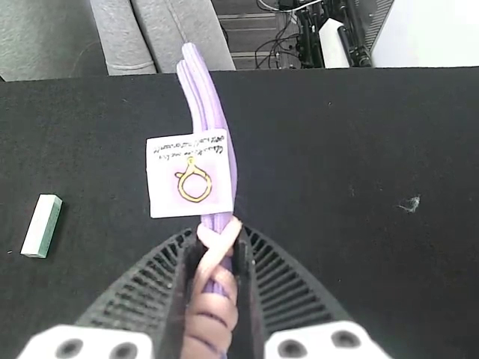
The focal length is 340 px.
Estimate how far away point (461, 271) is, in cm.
31.0
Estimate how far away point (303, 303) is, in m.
0.094
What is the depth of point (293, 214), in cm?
33.8
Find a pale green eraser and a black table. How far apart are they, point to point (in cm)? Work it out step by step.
Pale green eraser: pixel (41, 224), depth ≈ 33.4 cm
Black table: pixel (359, 150), depth ≈ 36.1 cm
Offset across the image ≈ 33.0 cm
Depth offset = 36.1 − 33.4 = 2.7 cm
Distance = √(offset across the image² + depth offset²) = √(33.0² + 2.7²) = 33.1 cm
